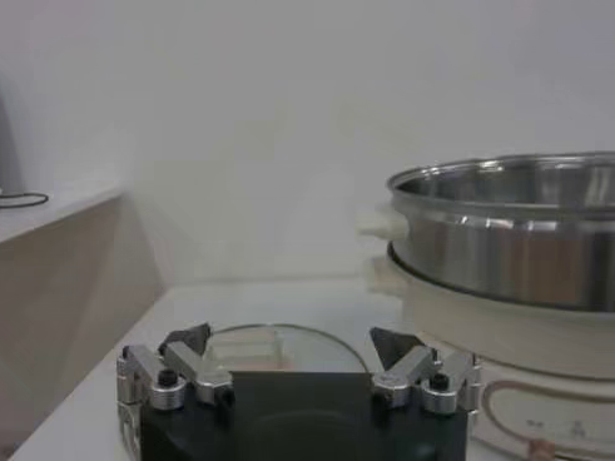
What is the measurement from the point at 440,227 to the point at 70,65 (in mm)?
727

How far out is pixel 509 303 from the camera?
308 millimetres

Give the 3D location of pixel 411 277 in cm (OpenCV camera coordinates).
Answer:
(9.2, 4.2, 37.8)

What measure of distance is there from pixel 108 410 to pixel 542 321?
0.460 meters

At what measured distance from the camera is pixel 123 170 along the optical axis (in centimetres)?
76.3

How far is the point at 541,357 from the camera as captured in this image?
316 mm

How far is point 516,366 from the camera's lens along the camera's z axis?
33.4cm

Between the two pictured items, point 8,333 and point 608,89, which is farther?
point 8,333

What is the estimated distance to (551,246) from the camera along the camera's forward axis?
0.287 metres

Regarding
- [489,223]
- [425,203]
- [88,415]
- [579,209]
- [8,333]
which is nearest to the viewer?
[579,209]

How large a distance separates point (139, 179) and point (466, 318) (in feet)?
2.094

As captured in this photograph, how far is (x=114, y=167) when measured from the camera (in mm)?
762

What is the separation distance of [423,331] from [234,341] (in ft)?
0.930

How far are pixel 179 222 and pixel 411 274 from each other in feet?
1.737

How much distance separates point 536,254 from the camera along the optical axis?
0.293 m

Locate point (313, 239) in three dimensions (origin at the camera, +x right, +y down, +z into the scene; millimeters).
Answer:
(10, 17, 765)

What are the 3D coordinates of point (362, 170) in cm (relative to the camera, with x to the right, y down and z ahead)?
(9.3, -10.2, 72.1)

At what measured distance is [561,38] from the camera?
0.637m

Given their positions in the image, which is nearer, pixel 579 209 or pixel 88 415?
pixel 579 209

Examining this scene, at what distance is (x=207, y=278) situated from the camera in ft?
2.632

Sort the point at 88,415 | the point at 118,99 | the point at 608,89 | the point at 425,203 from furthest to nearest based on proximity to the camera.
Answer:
the point at 118,99, the point at 608,89, the point at 88,415, the point at 425,203

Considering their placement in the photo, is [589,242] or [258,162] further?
[258,162]

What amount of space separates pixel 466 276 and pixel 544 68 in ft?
1.593
